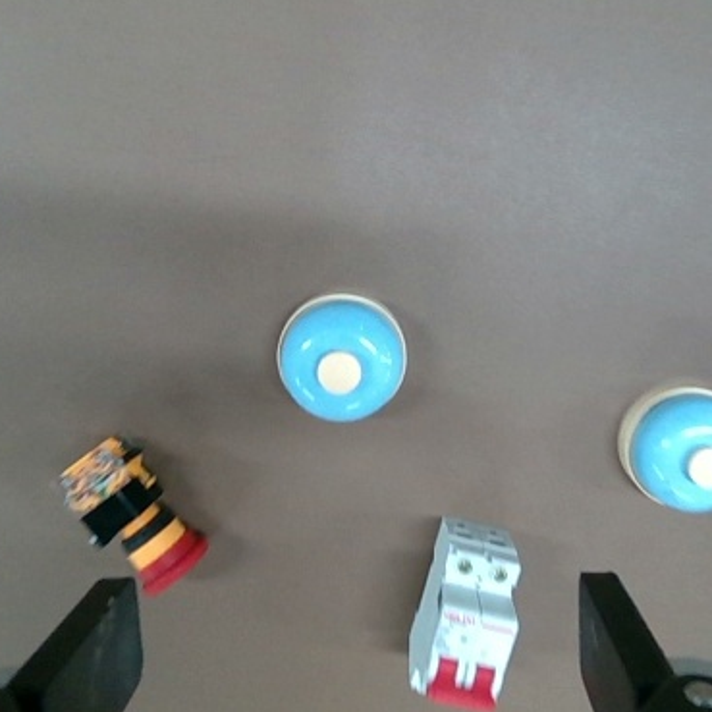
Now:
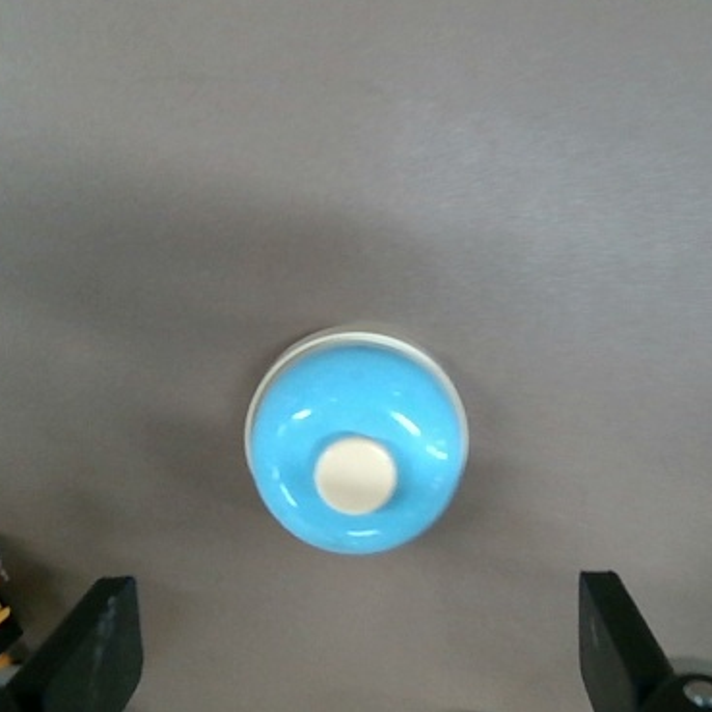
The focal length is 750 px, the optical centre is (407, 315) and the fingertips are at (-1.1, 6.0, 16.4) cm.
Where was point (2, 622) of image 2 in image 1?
[152, 484]
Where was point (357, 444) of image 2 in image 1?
[338, 356]
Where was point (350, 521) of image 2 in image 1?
[342, 400]
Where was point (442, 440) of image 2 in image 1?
[389, 352]
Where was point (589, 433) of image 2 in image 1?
[482, 339]
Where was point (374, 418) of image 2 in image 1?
[346, 341]
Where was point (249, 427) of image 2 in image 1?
[279, 356]
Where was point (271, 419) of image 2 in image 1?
[290, 350]
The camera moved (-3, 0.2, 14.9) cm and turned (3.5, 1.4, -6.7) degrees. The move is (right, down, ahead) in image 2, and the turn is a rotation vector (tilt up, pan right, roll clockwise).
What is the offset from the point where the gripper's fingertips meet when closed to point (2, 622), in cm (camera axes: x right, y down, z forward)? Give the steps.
Same point in image 1: (152, 484)
Lens distortion: small
Without the rotation = (152, 484) rotated by (-3.5, -1.4, 6.7) degrees = (106, 502)
Shift in y = 502 - 622 = -120 px
Pixels from centre = 502 - 315 = 187 px
Depth = (focal length · move down - pixels from centre · move ahead) / shift = (750 · 0.2 - 187 · 14.9) / (-120) = (150 - 2786.3) / (-120) = -2636.3 / (-120) = 22.0 cm
Right of the camera ≈ -12.0 cm
Down from the camera ≈ 9.1 cm
Offset = (right, down, depth) - fingertips = (-12.0, 9.1, 22.0) - (-1.1, 6.0, 16.4) = (-10.9, 3.1, 5.6) cm
If I closed now, would that point be between the fingertips? no
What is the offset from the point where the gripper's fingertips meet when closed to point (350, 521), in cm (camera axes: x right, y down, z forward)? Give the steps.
Same point in image 1: (342, 400)
Lens distortion: small
Without the rotation = (342, 400) rotated by (-3.5, -1.4, 6.7) degrees = (311, 438)
Shift in y = 438 - 521 = -83 px
Pixels from centre = 438 - 315 = 123 px
Depth = (focal length · move down - pixels from centre · move ahead) / shift = (750 · 0.2 - 123 · 14.9) / (-83) = (150 - 1832.7) / (-83) = -1682.7 / (-83) = 20.3 cm
Right of the camera = (x - centre x) · depth / focal length = (350 - 407) · 20.3 / 750 = -1.5 cm
Down from the camera = (y - centre y) · depth / focal length = (521 - 315) · 20.3 / 750 = 5.6 cm
Offset = (right, down, depth) - fingertips = (-1.5, 5.6, 20.3) - (-1.1, 6.0, 16.4) = (-0.4, -0.4, 3.9) cm
If I closed now, would that point be between the fingertips? no
